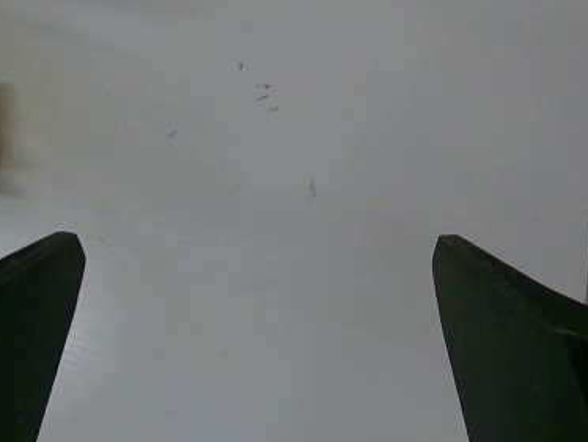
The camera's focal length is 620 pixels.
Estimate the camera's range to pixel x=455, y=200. The camera is 51.2 centimeters from pixel x=455, y=200.
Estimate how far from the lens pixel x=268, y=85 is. About 51.3 centimeters from the camera.
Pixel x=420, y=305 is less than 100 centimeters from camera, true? yes
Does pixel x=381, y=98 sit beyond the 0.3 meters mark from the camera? yes
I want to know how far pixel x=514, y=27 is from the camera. 58.6 centimeters from the camera.
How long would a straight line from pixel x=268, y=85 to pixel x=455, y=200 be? Around 18.2 centimeters.
